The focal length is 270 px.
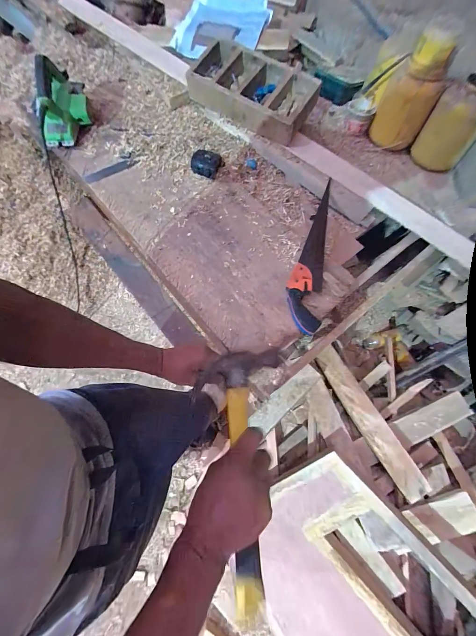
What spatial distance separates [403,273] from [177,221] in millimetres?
644

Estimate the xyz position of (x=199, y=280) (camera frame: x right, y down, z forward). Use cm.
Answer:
(-9.2, -9.1, 65.1)

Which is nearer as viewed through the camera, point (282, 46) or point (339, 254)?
point (339, 254)

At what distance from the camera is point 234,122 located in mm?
830

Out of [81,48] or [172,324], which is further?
[81,48]

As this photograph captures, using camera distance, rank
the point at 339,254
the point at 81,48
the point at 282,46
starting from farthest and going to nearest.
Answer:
the point at 81,48
the point at 282,46
the point at 339,254

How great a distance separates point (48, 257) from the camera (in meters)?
1.254

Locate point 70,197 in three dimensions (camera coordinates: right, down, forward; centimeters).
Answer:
(-75.2, -54.0, 120.8)

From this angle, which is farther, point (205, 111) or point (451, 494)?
point (205, 111)

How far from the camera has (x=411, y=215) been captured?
0.793 m

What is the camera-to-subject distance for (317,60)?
1.067 metres

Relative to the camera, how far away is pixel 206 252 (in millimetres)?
674

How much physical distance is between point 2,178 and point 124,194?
2.592 ft

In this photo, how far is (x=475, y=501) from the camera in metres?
0.813

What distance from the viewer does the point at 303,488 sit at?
0.798 meters

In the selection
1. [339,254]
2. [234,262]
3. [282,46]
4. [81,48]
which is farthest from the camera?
[81,48]

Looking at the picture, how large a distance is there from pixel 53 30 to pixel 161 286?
1179 millimetres

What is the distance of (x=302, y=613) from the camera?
0.776 m

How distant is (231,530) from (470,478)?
3.060 ft

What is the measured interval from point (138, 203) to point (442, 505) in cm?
122.3

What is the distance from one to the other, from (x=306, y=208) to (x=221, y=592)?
1.244m

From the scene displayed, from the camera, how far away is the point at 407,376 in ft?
3.139

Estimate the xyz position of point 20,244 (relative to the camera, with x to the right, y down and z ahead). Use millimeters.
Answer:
(-966, -328, 1198)
